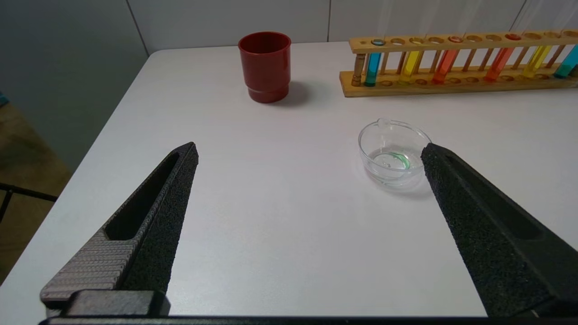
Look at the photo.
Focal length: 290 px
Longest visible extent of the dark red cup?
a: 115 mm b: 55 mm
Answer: a
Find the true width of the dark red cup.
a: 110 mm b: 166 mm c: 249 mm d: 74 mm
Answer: d
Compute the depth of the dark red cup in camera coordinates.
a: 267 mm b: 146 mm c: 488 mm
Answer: c
